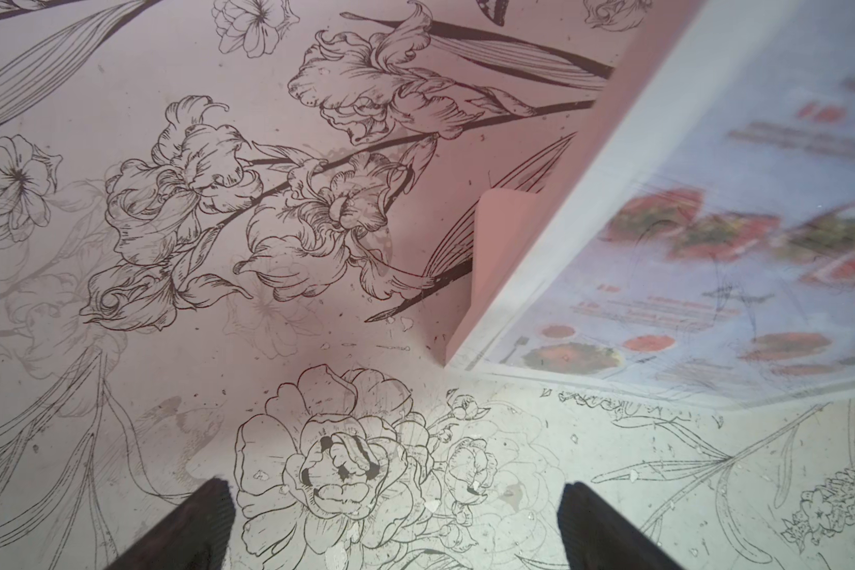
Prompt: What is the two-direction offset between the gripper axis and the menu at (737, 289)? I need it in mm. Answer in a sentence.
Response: Aligning the claw with the menu at (737, 289) in the tool frame takes 86 mm right and 51 mm up.

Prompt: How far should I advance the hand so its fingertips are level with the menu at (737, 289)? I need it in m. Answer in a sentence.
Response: In the pointing direction, the distance still to close between the jaws and the menu at (737, 289) is 0.017 m.

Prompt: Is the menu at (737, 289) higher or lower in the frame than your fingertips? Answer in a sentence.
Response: In the frame, the menu at (737, 289) appears higher than the fingertips.

